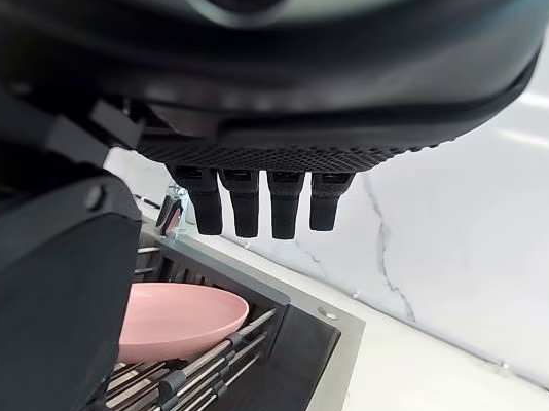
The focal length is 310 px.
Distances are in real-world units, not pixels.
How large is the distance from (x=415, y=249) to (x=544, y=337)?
0.200 m

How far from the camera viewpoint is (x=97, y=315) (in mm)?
63

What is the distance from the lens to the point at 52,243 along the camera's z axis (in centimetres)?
5.2

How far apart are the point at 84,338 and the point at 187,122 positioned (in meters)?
0.047

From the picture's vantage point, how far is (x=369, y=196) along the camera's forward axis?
0.506 m

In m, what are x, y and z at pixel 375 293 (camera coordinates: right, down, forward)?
(0.171, 0.148, 0.519)

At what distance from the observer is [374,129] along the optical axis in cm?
6.3

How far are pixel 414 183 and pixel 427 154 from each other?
0.151 feet

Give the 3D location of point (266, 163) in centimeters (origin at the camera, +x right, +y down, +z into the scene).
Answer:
(-0.2, -1.3, 9.4)

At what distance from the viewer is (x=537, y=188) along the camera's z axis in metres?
0.403

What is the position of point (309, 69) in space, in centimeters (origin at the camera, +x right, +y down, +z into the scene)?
(0.6, -2.2, 5.0)

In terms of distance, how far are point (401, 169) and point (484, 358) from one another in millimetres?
304

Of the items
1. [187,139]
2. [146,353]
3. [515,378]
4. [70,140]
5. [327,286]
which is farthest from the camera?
[327,286]

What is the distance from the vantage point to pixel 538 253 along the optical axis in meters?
0.410

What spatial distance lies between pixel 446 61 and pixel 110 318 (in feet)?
0.263

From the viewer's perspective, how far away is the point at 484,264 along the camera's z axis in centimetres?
44.1

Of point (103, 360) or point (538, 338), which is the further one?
point (538, 338)

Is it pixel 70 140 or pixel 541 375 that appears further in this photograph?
pixel 541 375

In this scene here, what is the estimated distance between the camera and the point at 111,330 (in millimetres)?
68

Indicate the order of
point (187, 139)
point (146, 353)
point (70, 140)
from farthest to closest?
point (146, 353)
point (187, 139)
point (70, 140)

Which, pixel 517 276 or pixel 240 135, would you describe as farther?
pixel 517 276

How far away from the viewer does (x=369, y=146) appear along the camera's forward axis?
2.84 inches
